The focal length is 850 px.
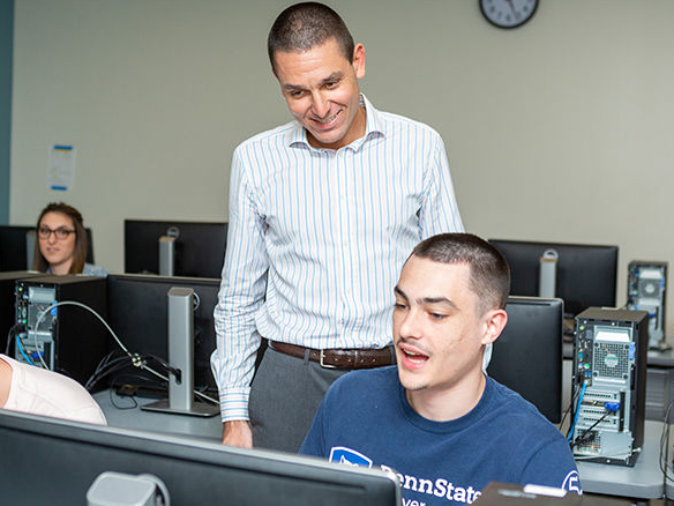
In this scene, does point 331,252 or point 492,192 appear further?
point 492,192

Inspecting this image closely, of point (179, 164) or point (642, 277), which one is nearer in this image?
point (642, 277)

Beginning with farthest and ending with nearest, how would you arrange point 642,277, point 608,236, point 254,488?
point 608,236 > point 642,277 > point 254,488

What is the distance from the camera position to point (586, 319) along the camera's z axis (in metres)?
2.14

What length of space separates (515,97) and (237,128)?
1.71m

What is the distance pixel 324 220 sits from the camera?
1762 mm

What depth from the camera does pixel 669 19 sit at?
179 inches

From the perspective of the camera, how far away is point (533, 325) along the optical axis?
2.24 m

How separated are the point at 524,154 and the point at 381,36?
1.09 m

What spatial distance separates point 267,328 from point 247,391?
15cm

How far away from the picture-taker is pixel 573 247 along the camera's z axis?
10.7 ft

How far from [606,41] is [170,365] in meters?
3.27

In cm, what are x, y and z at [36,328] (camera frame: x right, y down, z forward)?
(-89, 22, 251)

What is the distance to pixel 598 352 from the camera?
2.14 meters

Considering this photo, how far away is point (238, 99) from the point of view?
5317 millimetres

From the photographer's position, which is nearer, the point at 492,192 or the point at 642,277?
the point at 642,277

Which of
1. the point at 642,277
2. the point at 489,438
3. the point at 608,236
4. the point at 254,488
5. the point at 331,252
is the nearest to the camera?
the point at 254,488

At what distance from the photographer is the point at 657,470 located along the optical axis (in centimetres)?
212

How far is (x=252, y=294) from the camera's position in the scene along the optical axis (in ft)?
6.12

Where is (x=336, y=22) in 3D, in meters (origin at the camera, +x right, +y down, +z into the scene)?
(0.00, -0.44, 1.61)

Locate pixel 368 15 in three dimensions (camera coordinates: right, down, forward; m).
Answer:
(0.19, -1.40, 5.03)

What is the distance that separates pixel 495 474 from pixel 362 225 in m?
0.62

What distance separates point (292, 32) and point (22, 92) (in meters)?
4.74
